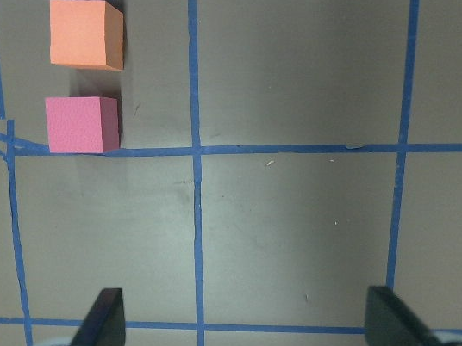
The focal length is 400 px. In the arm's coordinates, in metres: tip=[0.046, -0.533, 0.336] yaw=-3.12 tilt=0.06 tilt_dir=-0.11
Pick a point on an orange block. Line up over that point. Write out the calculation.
Orange block: at (86, 28)
Spot straight below the gripper: (247, 172)
Error right in the image ≈ -0.161 m
Error up in the image ≈ 0.158 m
Image right, in the arm's axes = (cos(yaw), sin(yaw)) = (cos(-3.12), sin(-3.12)) = (-1.000, -0.022)
Image up, in the arm's axes = (-sin(yaw), cos(yaw)) = (0.022, -1.000)
Move = error right × image right + error up × image up = -0.161 × (-1.000, -0.022) + 0.158 × (0.022, -1.000) = (0.164, -0.154) m
Goal = tip + move = (0.046, -0.533) + (0.164, -0.154) = (0.210, -0.687) m
Length of the move = √(0.164² + (-0.154)²) = 0.225 m
Lined up before moving (within 0.02 m)? 0.225 ≥ 0.02, so no
